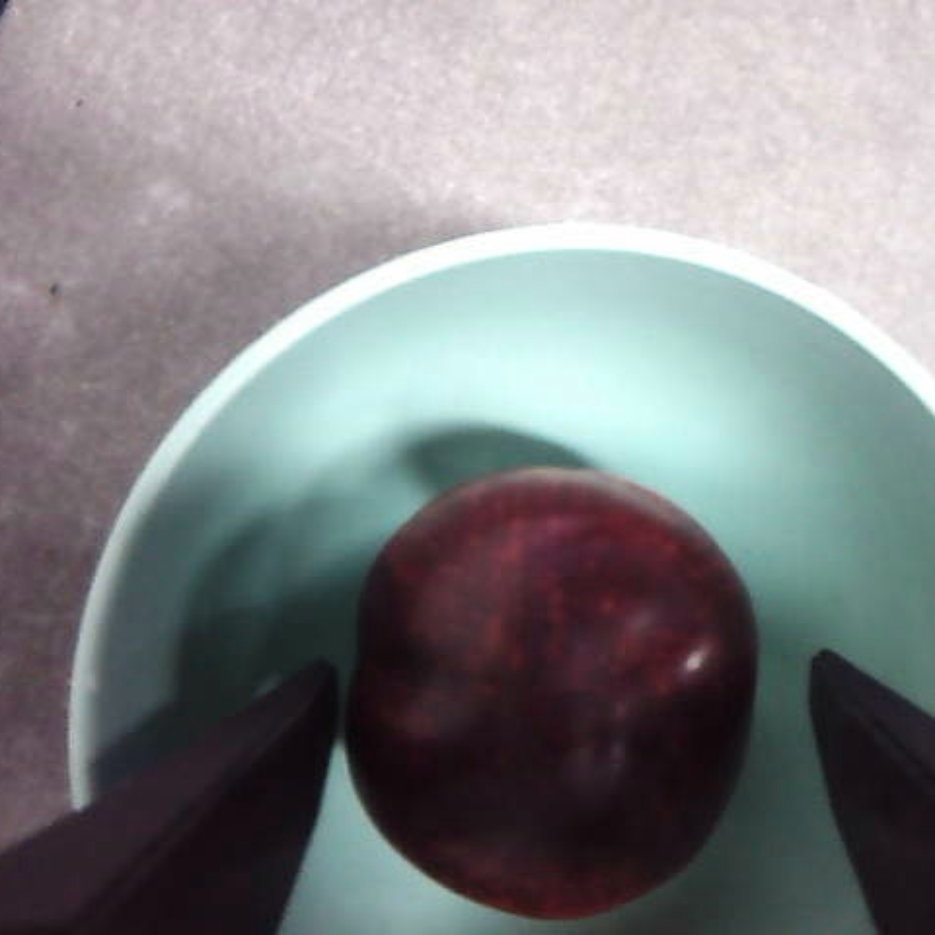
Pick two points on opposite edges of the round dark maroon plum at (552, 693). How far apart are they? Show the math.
Actual span ≈ 5.2 cm
Edge pixels: (356, 665), (751, 722)
Apparent span = √((751 - 356)² + (722 - 665)²) = 399 px
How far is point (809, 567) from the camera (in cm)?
14.9
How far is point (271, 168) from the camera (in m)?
0.166
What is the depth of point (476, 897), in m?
0.110
